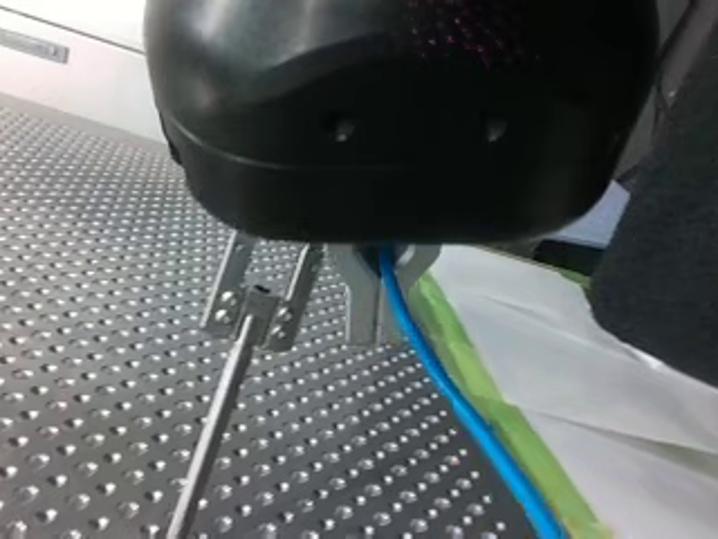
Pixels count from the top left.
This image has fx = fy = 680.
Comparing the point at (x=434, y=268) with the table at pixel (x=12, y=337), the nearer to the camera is the table at pixel (x=12, y=337).
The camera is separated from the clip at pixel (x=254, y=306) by 225 mm.
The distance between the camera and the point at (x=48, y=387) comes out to 329 mm.
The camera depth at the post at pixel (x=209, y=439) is 246 mm.
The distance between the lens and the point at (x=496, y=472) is 408 mm.
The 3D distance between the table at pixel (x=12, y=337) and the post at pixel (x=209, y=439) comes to 172 mm.
